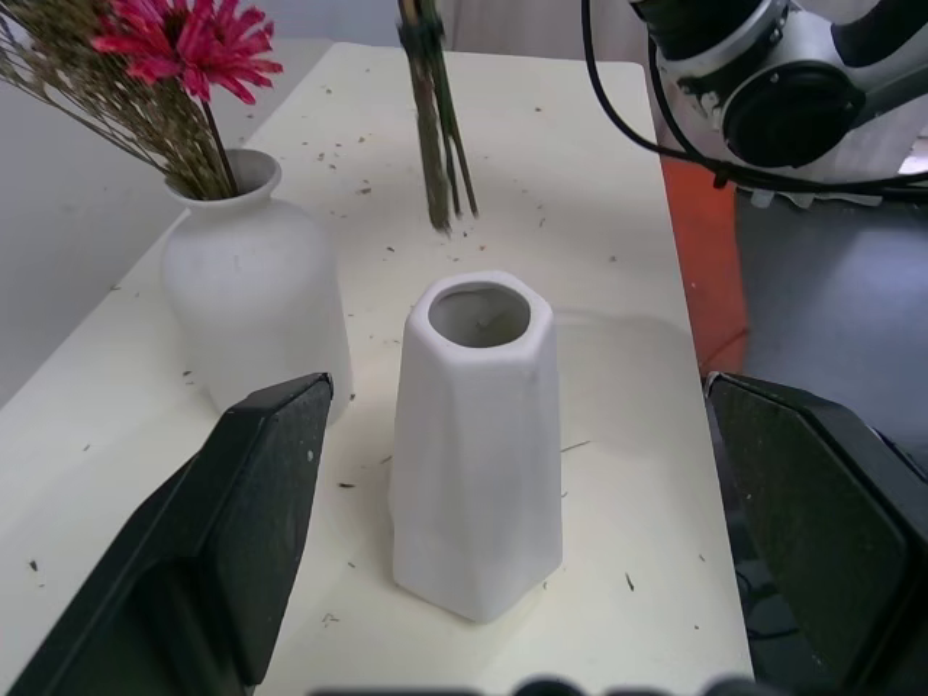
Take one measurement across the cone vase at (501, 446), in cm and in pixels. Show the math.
Physical span ≈ 5.4 cm
Edge pixels: (395, 448), (560, 445)
Apparent span = √((560 − 395)² + (448 − 445)²) = 165 px
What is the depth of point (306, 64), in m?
0.667
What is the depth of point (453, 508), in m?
0.184
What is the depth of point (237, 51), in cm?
18.6
